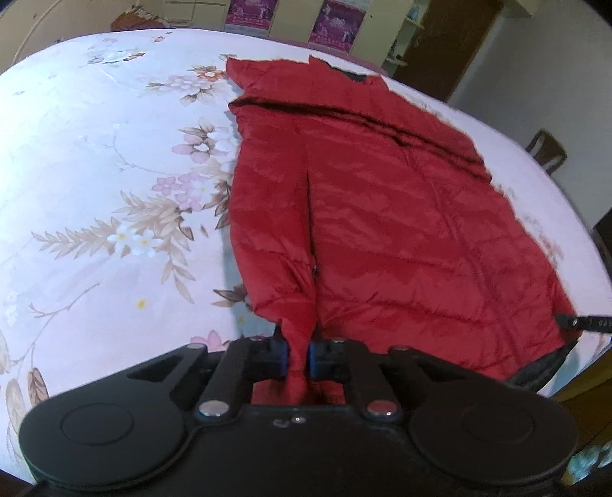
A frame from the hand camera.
Prompt: Tell me which of the spot at pixel x=424, y=73 and the floral bedsheet @ x=95, y=161 sits nearer to the lens.
Response: floral bedsheet @ x=95, y=161

Prompt: Tell me which of the spot at pixel x=118, y=241 and the spot at pixel x=297, y=97 sits nearer to the lens.
Response: spot at pixel x=118, y=241

Prompt: Tell me which of the spot at pixel x=358, y=137 and the spot at pixel x=204, y=22 sits nearer to the lens.
Response: spot at pixel x=358, y=137

Prompt: Tell me which of the spot at pixel x=136, y=87 and the spot at pixel x=376, y=365 sits nearer to the lens.
Response: spot at pixel x=376, y=365

Prompt: Roughly how far is the floral bedsheet @ x=95, y=161 from the spot at pixel x=297, y=97 in the actual scene in m? Just the number.
Response: 0.222

